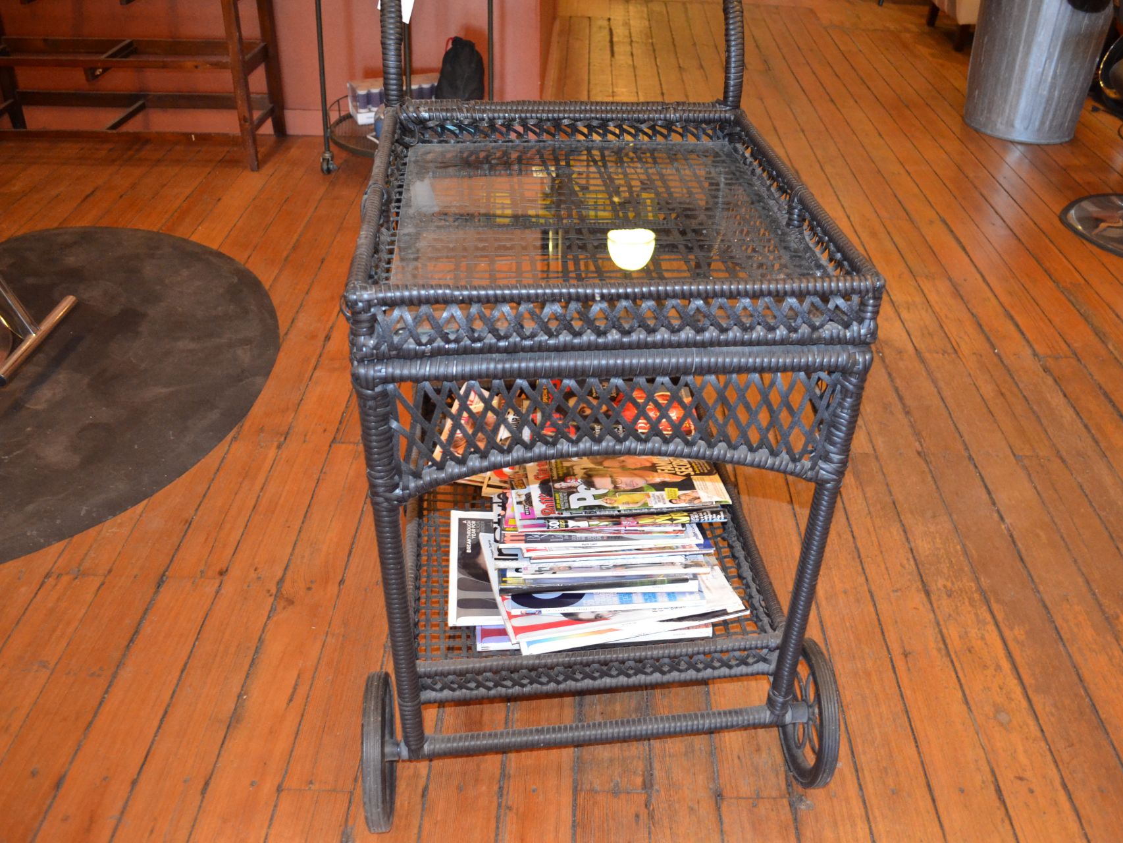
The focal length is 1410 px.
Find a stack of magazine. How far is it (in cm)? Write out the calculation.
Pixel: (592, 554)
Opposite edges: (450, 574), (726, 518)
Size in the image = √((726 - 450)² + (574 - 518)²) = 282 px
Actual size ≈ 33.1 cm
Distance = focal length · actual size / size in the image = 1410 · 33.1 / 282 = 165.5 cm
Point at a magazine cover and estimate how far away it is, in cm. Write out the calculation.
Pixel: (622, 484)
Opposite edges: (531, 489), (723, 484)
Size in the image = √((723 - 531)² + (489 - 484)²) = 192 px
Actual size ≈ 23.8 cm
Distance = focal length · actual size / size in the image = 1410 · 23.8 / 192 = 174.8 cm
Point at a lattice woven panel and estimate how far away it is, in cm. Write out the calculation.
Pixel: (618, 417)
Opposite edges: (395, 425), (857, 390)
Size in the image = √((857 - 395)² + (425 - 390)²) = 463 px
Actual size ≈ 45.7 cm
Distance = focal length · actual size / size in the image = 1410 · 45.7 / 463 = 139.2 cm
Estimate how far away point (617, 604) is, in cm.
163.5
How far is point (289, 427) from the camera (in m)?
2.237
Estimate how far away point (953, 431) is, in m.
2.337
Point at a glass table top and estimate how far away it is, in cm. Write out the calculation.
Pixel: (585, 209)
Opposite edges: (399, 213), (802, 232)
Size in the image = √((802 - 399)² + (232 - 213)²) = 403 px
Actual size ≈ 43.8 cm
Distance = focal length · actual size / size in the image = 1410 · 43.8 / 403 = 153.2 cm
